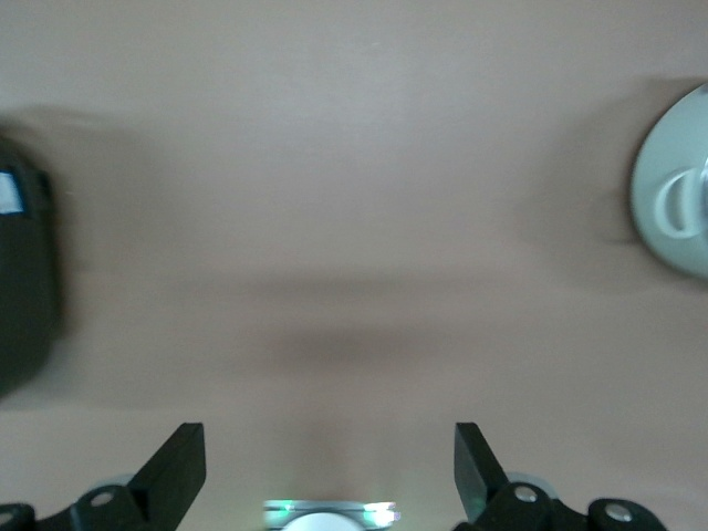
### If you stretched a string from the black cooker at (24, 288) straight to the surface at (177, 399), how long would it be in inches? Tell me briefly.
About 10 inches.

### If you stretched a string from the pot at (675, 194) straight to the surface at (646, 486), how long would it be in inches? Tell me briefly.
About 19 inches.

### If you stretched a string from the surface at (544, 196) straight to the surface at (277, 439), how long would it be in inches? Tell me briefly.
About 20 inches.

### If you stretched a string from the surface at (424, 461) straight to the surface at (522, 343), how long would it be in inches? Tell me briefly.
About 9 inches.

